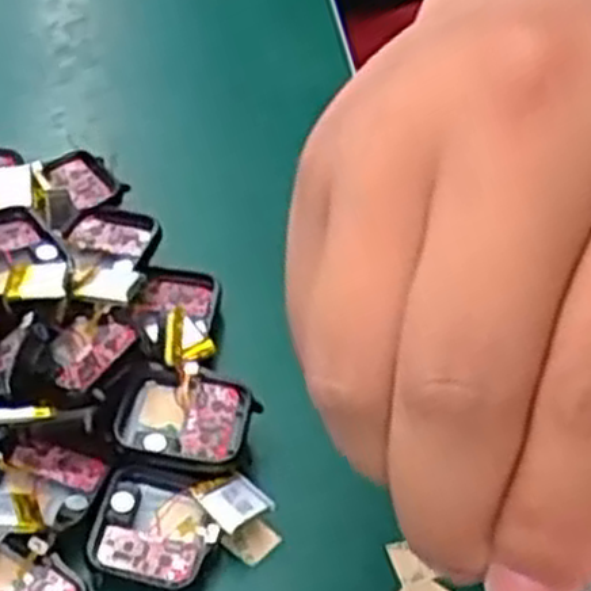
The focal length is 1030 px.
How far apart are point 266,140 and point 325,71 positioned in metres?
0.055

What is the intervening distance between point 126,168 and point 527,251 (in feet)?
1.028

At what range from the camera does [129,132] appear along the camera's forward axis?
1.538 feet

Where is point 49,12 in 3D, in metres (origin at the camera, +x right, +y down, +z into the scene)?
(-0.121, -0.136, 0.523)

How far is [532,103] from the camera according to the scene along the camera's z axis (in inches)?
6.46

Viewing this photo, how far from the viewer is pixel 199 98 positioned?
0.494m

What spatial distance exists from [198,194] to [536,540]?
0.989 ft

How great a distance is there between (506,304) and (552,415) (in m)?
0.018

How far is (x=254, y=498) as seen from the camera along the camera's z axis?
12.83 inches

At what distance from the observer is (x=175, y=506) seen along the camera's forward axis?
12.93 inches

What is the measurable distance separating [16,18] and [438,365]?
0.424 meters

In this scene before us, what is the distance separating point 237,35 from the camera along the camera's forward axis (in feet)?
1.733

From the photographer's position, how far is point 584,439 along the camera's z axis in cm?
16.0

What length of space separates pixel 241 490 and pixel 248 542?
0.019m

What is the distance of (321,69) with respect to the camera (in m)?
0.515

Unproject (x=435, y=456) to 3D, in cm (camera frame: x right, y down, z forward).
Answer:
(2.2, 2.6, 16.6)

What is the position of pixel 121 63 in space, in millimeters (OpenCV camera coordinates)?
(-83, -107, 501)

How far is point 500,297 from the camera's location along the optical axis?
0.528 feet
